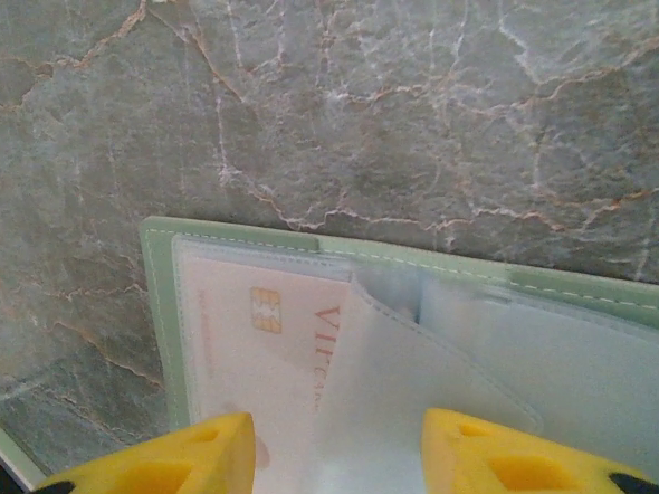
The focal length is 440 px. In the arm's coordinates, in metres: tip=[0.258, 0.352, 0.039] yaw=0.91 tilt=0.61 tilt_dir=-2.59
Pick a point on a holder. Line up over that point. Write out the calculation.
Holder: at (240, 233)
Going straight down, the gripper lands at: (367, 399)
Offset right in the image ≈ -0.040 m
Offset up in the image ≈ 0.036 m
Image right, in the arm's axes = (cos(yaw), sin(yaw)) = (cos(0.91), sin(0.91)) = (0.614, 0.790)
Image up, in the arm's axes = (-sin(yaw), cos(yaw)) = (-0.790, 0.614)
Move = offset right · image right + offset up · image up = -0.040 · (0.614, 0.790) + 0.036 · (-0.790, 0.614) = (-0.053, -0.009) m
Goal = tip + move = (0.258, 0.352) + (-0.053, -0.009) = (0.205, 0.343) m
Distance to move = √((-0.053)² + (-0.009)²) = 0.054 m
Lined up before moving (within 0.02 m)? 0.054 ≥ 0.02, so no
